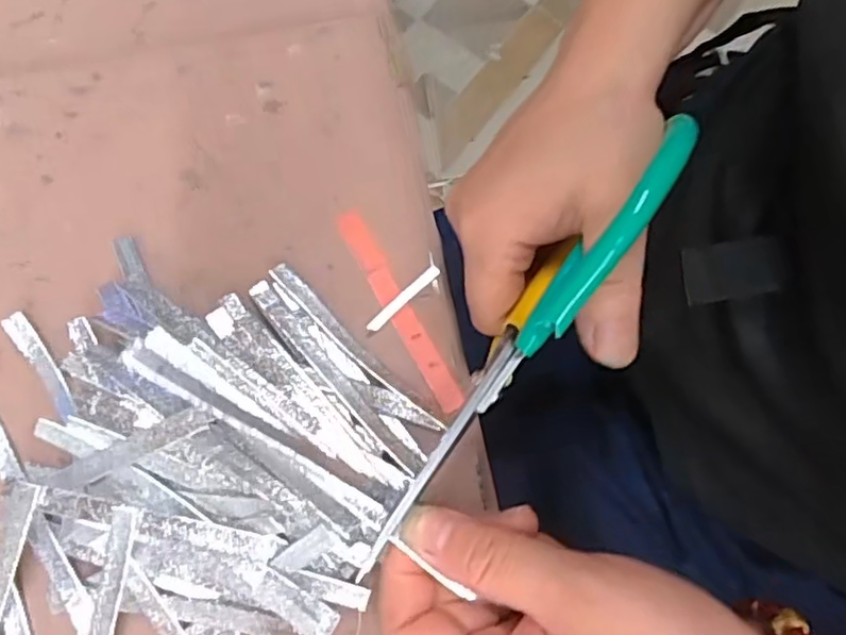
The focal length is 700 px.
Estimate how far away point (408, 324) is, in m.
0.30
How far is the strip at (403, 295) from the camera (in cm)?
30.3
